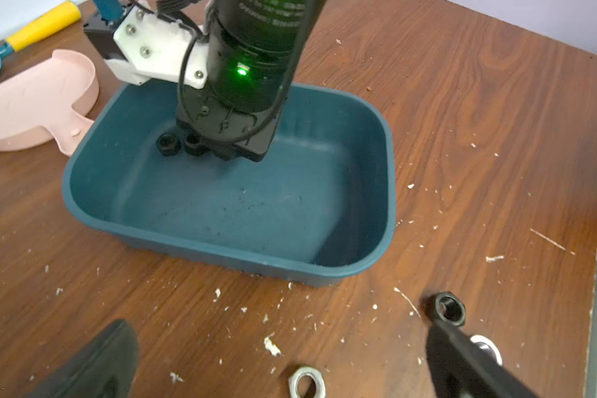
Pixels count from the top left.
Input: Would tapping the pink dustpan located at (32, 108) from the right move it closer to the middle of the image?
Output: No.
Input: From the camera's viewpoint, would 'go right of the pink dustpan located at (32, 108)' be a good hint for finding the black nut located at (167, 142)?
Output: Yes.
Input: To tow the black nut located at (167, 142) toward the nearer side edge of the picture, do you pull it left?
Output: Yes.
